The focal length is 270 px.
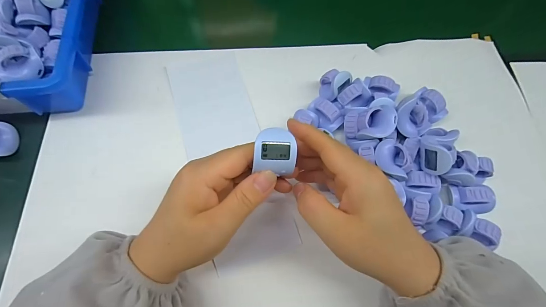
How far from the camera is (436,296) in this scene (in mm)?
178

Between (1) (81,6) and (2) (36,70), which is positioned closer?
(2) (36,70)

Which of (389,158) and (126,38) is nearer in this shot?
(389,158)

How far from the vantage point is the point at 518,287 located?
18.6 cm

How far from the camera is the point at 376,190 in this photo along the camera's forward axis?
0.186m

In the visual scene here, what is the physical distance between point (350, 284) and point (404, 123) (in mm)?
169

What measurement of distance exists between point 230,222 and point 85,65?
0.279 m

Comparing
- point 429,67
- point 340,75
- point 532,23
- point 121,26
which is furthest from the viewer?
point 121,26

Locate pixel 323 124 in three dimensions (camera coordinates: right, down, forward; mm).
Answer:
(57, -33, 311)

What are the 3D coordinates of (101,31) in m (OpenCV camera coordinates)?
(-0.723, -0.516, 1.160)

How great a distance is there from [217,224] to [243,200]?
0.024m

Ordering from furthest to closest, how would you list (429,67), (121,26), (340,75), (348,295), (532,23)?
(121,26)
(532,23)
(429,67)
(340,75)
(348,295)

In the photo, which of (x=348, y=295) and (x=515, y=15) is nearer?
(x=348, y=295)

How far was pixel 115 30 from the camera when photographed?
120.9cm

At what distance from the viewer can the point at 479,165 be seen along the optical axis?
273 millimetres

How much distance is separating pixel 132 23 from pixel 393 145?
136.4cm

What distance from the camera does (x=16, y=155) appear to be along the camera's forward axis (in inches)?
11.94

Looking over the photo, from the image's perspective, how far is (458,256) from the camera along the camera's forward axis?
19.9cm

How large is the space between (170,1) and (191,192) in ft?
4.569

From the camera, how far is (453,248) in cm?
21.4

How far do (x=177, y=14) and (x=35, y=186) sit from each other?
4.228 ft

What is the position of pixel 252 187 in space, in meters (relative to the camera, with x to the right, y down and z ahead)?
(-0.015, 0.025, 0.197)

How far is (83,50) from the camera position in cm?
32.2
